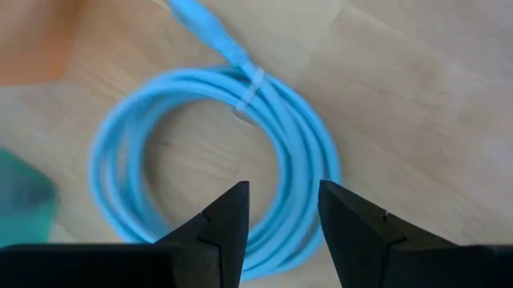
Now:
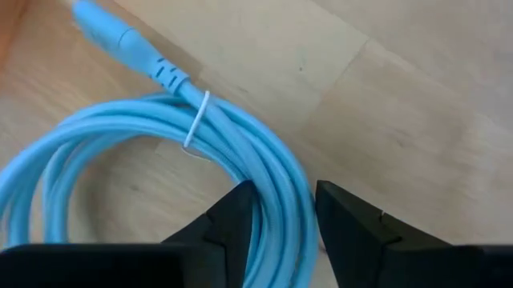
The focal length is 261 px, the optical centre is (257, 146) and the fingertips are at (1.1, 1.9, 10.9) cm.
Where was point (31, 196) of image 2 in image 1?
[117, 154]
